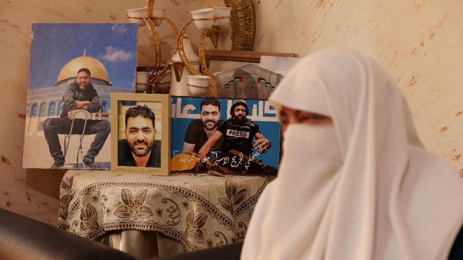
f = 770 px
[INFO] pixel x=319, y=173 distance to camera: 1.67m
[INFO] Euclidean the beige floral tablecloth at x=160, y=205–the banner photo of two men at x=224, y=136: 0.34m
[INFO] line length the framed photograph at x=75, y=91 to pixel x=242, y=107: 0.58m
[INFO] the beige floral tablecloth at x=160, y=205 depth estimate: 2.34m
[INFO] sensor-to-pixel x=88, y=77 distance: 2.63m
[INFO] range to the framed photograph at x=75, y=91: 2.63m
